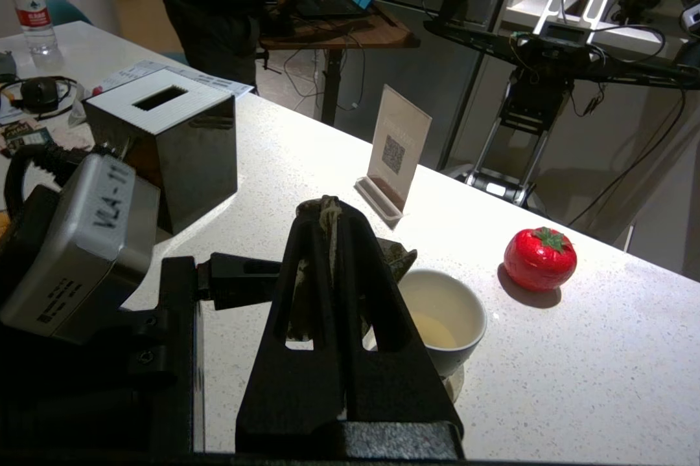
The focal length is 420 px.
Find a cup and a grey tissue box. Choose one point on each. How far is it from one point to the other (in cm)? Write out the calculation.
Cup: at (465, 307), depth ≈ 38.8 cm
Grey tissue box: at (164, 142), depth ≈ 47.8 cm
Offset across the image ≈ 35.5 cm
Depth offset = 47.8 - 38.8 = 9.0 cm
Total distance = √(offset across the image² + depth offset²) = √(35.5² + 9.0²) = 36.6 cm
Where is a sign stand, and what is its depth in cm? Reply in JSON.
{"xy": [397, 149], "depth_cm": 58.5}
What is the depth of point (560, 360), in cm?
45.1
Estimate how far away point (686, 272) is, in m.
0.701
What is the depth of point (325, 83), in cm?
147.8
